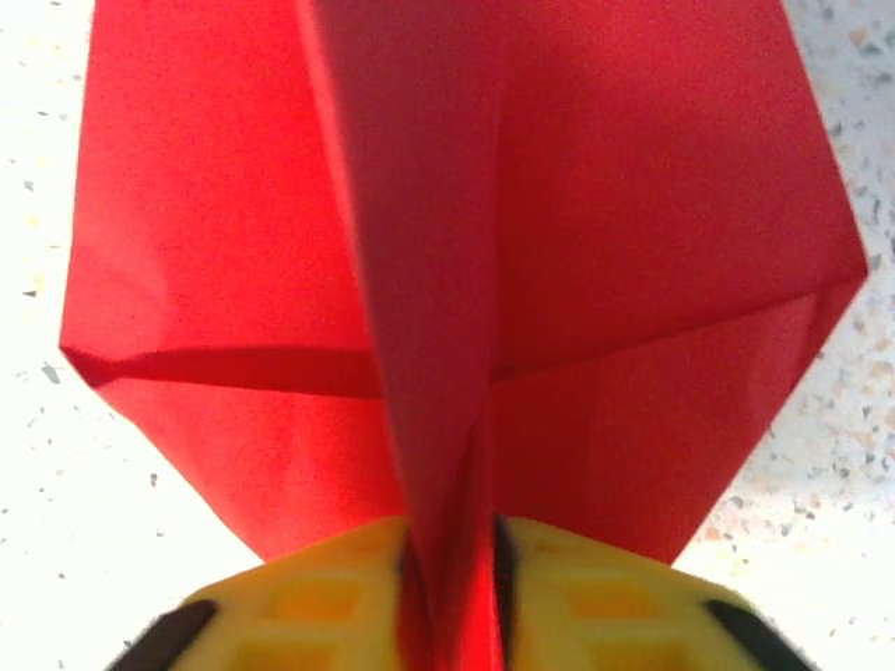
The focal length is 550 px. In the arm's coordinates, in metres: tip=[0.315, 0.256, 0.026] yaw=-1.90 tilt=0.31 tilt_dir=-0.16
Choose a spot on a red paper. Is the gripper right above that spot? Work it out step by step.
Red paper: at (442, 262)
Going straight down, the gripper lands at: (457, 544)
Gap right in the image ~ -0.002 m
Gap up in the image ~ 0.048 m
Image right, in the arm's axes = (cos(yaw), sin(yaw)) = (cos(-1.90), sin(-1.90)) = (-0.323, -0.946)
Image up, in the arm's axes = (-sin(yaw), cos(yaw)) = (0.946, -0.323)
Move = gap right * image right + gap up * image up = -0.002 * (-0.323, -0.946) + 0.048 * (0.946, -0.323) = (0.046, -0.014) m
Goal = tip + move = (0.315, 0.256) + (0.046, -0.014) = (0.361, 0.242) m
Length of the move = sqrt(0.046**2 + (-0.014)**2) = 0.048 m
Lined up (within 0.02 m)? 0.048 >= 0.02, so no
